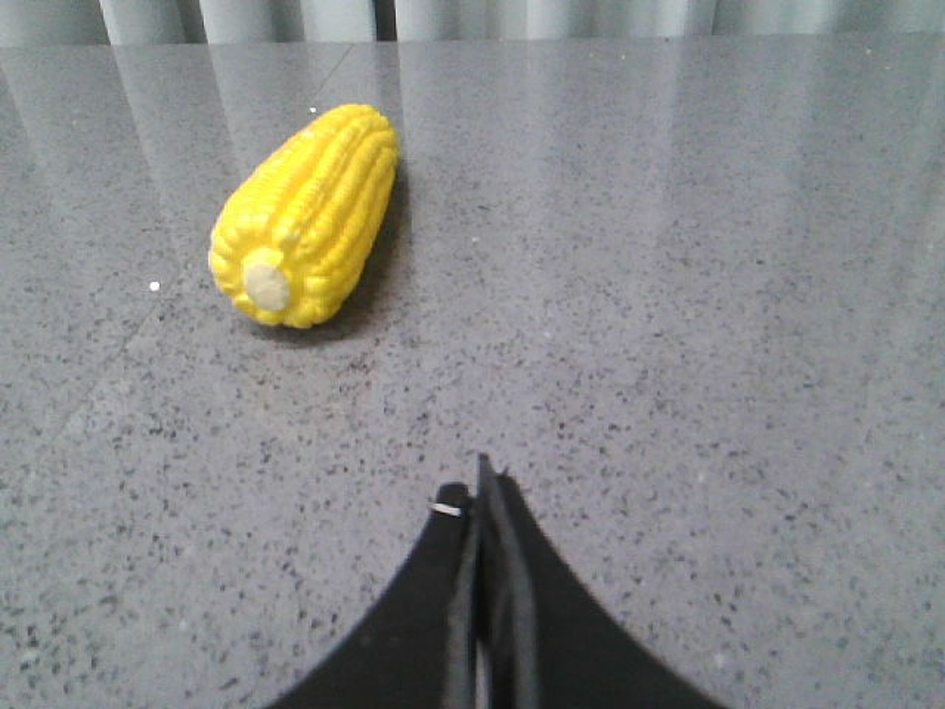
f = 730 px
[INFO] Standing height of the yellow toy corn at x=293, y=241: 1.9in
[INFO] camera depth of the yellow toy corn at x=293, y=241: 9.1in
